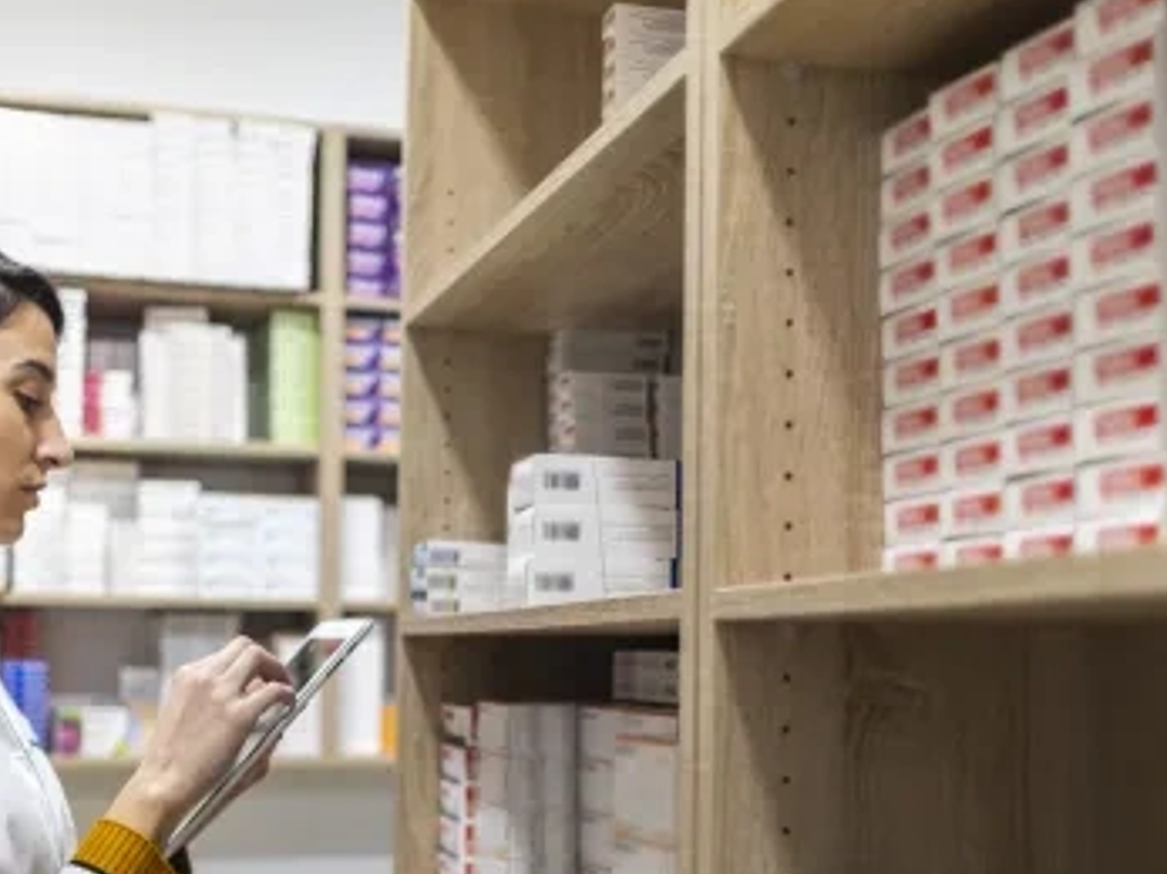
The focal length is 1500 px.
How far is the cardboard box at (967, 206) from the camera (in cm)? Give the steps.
Endpoints: (931, 219), (995, 192)
Actual size ≈ 4.7 cm
Size in pixels = √((995 - 931)² + (219 - 192)²) = 69 px
Depth = focal length × actual size / size in pixels = 1500 × 4.7 / 69 = 102.2 cm
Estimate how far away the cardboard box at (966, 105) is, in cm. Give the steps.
Endpoints: (996, 64), (933, 136)
Actual size ≈ 6.5 cm
Size in pixels = √((996 - 933)² + (136 - 64)²) = 96 px
Depth = focal length × actual size / size in pixels = 1500 × 6.5 / 96 = 101.6 cm
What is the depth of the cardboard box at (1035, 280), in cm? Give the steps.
Endpoints: (1000, 295), (1069, 264)
Actual size ≈ 4.7 cm
Size in pixels = √((1069 - 1000)² + (295 - 264)²) = 76 px
Depth = focal length × actual size / size in pixels = 1500 × 4.7 / 76 = 92.8 cm
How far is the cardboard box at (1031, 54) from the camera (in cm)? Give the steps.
Endpoints: (1074, 20), (1002, 100)
Actual size ≈ 6.7 cm
Size in pixels = √((1074 - 1002)² + (100 - 20)²) = 108 px
Depth = focal length × actual size / size in pixels = 1500 × 6.7 / 108 = 93.1 cm
